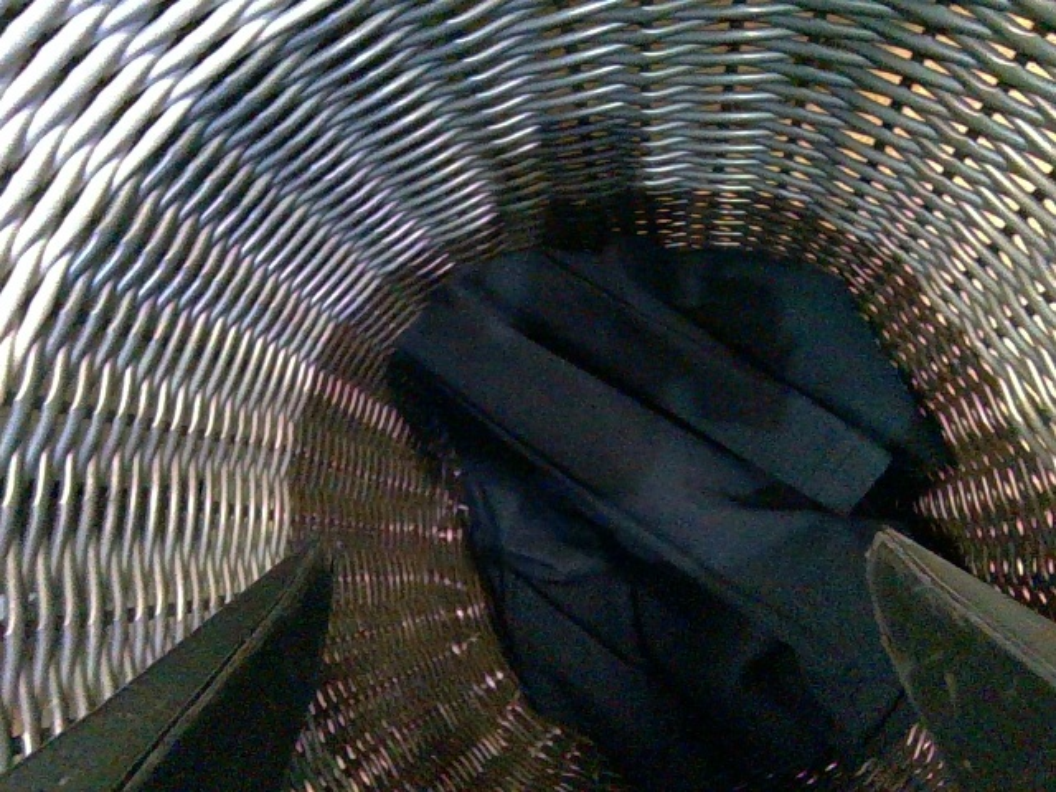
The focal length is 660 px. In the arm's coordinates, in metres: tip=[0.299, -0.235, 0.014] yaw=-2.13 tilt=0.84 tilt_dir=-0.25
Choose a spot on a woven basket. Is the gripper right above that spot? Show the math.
Woven basket: at (183, 330)
Where the gripper would land: (699, 574)
Gap right in the picture ~ -0.183 m
Gap up in the picture ~ 0.089 m
Picture right, in the arm's axes = (cos(yaw), sin(yaw)) = (cos(-2.13), sin(-2.13)) = (-0.531, -0.848)
Picture up, in the arm's axes = (-sin(yaw), cos(yaw)) = (0.848, -0.531)
Move = gap right * picture right + gap up * picture up = -0.183 * (-0.531, -0.848) + 0.089 * (0.848, -0.531) = (0.173, 0.108) m
Goal = tip + move = (0.299, -0.235) + (0.173, 0.108) = (0.472, -0.127) m
Length of the move = sqrt(0.173**2 + 0.108**2) = 0.204 m
Lined up (within 0.02 m)? 0.204 >= 0.02, so no
